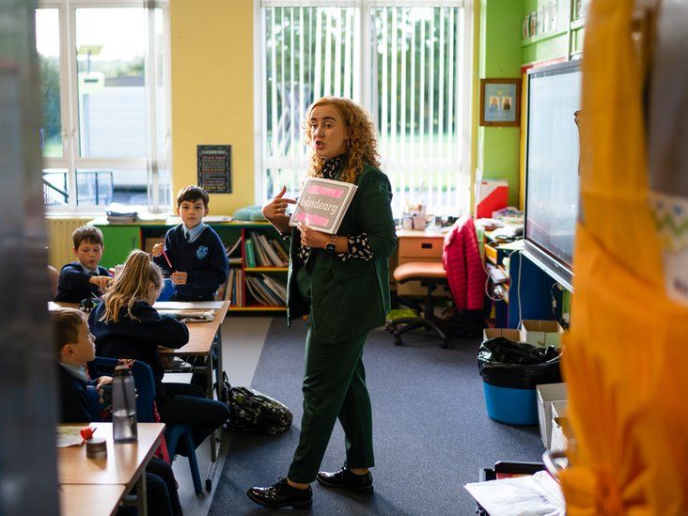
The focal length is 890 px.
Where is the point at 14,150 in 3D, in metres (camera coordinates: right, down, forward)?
(-0.28, -0.09, 0.77)

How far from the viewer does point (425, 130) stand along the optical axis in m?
7.56

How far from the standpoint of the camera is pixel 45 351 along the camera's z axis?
0.84 m

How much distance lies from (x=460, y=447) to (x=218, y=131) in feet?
13.0

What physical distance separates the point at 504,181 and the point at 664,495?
6.43m

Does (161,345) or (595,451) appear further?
(161,345)

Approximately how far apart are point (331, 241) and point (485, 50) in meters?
4.25

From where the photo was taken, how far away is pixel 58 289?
4.56m

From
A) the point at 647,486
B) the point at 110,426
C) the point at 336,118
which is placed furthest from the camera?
the point at 336,118

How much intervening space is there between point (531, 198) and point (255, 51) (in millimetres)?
3302

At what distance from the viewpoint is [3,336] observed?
2.49 ft

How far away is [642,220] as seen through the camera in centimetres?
79

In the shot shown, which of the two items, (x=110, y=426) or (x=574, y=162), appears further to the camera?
(x=574, y=162)

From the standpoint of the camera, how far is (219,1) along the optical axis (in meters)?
7.26

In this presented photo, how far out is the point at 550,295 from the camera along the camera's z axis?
211 inches

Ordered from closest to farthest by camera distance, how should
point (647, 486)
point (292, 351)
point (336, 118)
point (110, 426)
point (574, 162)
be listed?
1. point (647, 486)
2. point (110, 426)
3. point (336, 118)
4. point (574, 162)
5. point (292, 351)

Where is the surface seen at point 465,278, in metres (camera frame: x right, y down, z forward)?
(0.86, 0.15, 6.33)

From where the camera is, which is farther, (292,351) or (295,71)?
(295,71)

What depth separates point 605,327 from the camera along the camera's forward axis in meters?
0.81

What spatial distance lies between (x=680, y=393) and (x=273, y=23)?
7.08m

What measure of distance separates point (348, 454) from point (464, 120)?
4.35 meters

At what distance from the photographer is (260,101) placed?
7550 mm

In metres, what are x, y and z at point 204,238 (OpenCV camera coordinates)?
(-0.84, -0.12, 5.35)
